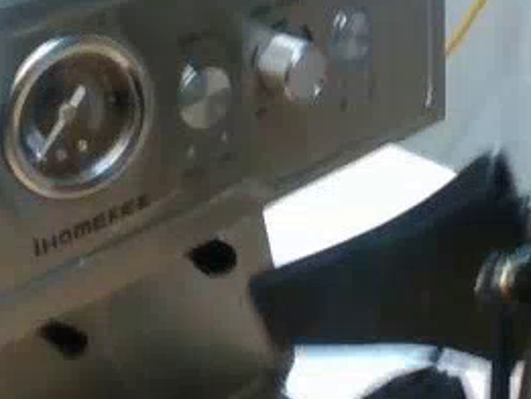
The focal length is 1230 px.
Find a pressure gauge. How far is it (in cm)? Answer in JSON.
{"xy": [80, 92], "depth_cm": 32.7}
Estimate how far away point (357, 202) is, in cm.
84.3
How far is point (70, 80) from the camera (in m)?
0.323
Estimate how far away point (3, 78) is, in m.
0.307
